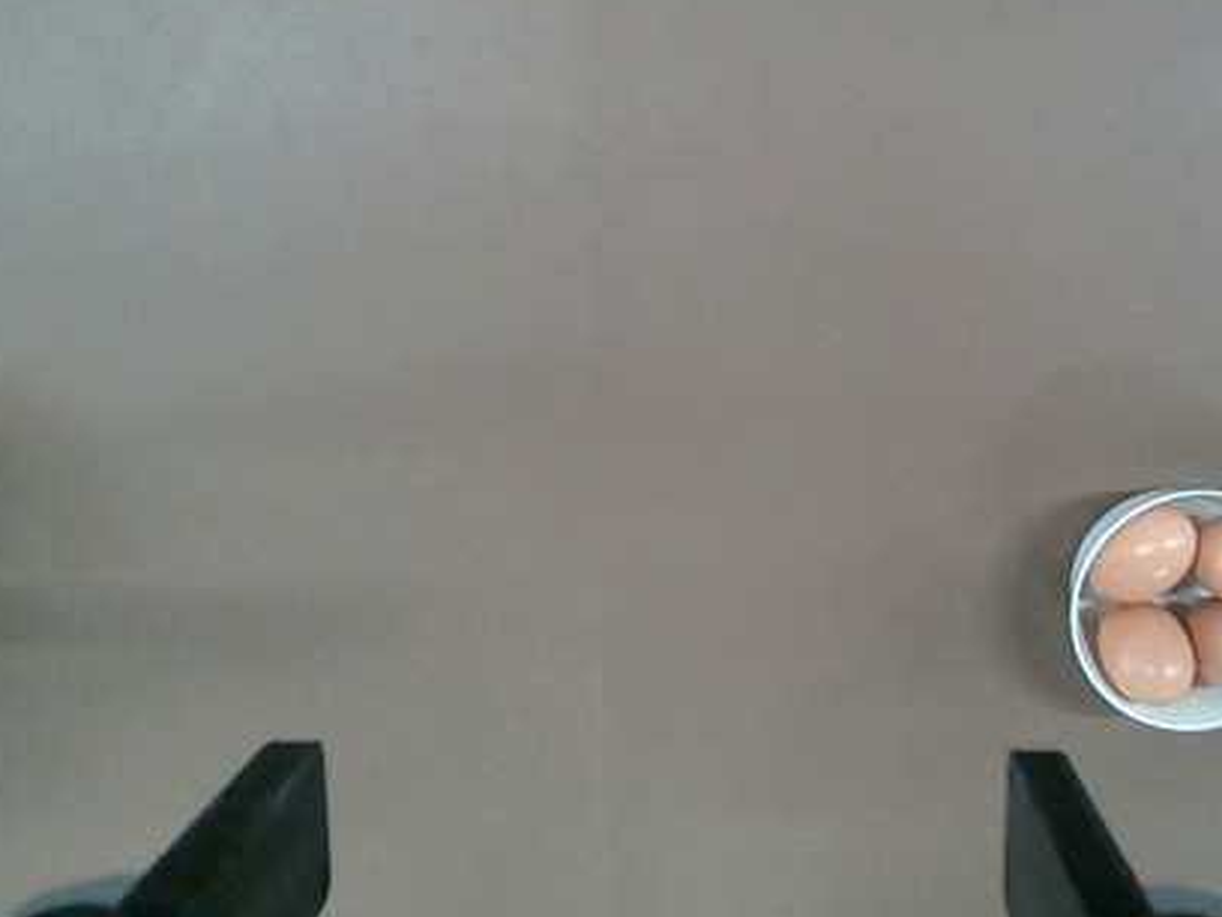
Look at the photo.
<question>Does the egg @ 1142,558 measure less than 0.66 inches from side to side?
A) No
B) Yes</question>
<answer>A)</answer>
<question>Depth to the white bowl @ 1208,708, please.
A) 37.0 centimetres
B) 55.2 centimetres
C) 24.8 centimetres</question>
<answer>B)</answer>
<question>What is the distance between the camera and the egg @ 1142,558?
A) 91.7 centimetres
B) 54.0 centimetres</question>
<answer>B)</answer>
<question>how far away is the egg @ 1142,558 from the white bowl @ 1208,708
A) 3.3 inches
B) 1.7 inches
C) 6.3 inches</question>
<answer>A)</answer>
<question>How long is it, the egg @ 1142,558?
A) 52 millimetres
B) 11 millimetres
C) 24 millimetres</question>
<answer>A)</answer>
